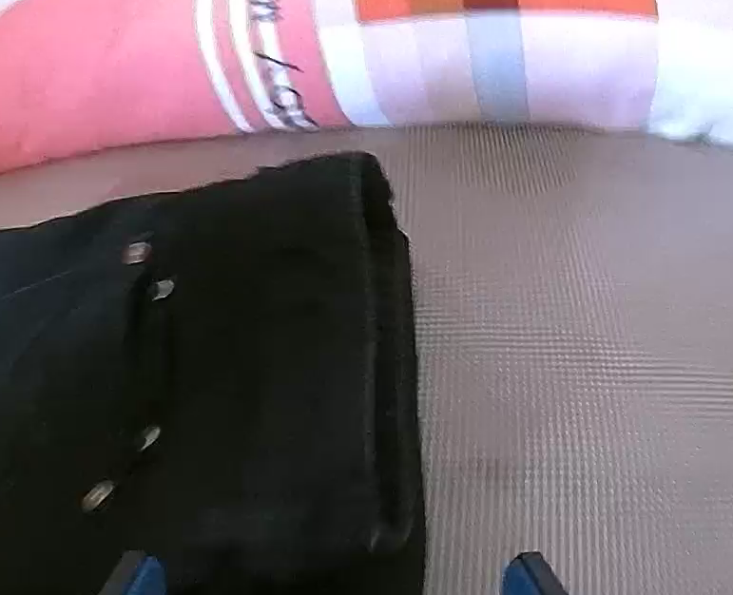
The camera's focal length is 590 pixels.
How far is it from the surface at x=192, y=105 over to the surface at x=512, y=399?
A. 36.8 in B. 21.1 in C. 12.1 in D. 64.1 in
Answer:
C
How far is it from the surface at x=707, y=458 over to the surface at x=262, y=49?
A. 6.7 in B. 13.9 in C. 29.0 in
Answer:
B
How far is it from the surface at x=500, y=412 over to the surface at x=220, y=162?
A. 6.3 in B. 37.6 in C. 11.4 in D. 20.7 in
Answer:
C
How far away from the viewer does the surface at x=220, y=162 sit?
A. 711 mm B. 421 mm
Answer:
B
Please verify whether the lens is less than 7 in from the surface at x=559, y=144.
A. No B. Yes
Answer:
A
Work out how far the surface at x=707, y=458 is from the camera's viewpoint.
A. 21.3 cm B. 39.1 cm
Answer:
A
